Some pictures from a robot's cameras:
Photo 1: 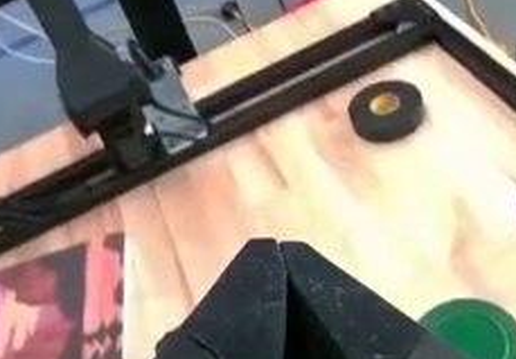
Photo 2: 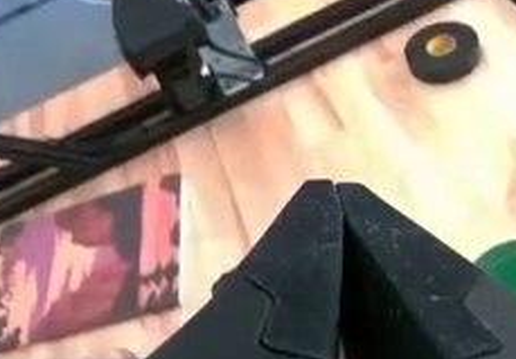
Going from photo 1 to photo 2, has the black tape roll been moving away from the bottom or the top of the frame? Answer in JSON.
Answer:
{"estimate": "the bottom"}
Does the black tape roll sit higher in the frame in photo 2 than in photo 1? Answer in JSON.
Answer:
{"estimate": "yes"}
